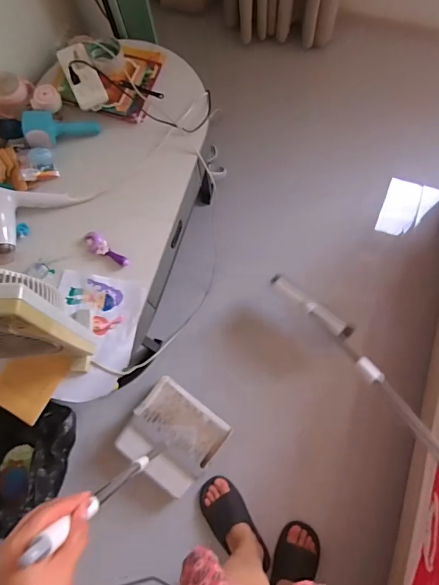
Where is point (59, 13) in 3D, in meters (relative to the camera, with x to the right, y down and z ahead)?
(-0.473, -0.825, 1.238)

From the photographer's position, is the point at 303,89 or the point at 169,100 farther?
the point at 303,89

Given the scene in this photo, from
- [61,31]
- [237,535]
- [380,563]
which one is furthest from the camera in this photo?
[380,563]

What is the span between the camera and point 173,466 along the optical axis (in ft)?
3.845

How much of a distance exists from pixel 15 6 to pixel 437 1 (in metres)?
1.813

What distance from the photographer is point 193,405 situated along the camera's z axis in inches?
50.32

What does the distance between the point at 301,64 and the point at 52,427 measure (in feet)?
6.509

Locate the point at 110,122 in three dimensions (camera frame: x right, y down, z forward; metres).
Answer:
(-0.291, -0.452, 1.118)

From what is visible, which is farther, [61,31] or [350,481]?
[350,481]

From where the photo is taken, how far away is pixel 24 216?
3.396 ft

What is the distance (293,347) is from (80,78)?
1231mm

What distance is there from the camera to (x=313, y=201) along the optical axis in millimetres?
2670

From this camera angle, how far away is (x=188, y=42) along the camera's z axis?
6.195ft

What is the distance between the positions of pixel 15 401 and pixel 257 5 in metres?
1.541

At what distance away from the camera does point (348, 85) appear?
7.208 feet

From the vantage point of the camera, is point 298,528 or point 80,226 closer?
point 80,226

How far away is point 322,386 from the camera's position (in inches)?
68.10

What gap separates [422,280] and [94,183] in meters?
1.075

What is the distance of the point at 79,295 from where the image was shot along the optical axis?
3.281 ft

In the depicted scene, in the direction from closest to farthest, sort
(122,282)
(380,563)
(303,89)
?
(122,282)
(380,563)
(303,89)

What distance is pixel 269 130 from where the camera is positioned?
7.657 feet

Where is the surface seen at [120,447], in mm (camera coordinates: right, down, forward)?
(-280, 439, 1184)

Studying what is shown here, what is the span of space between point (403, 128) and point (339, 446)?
1781 millimetres
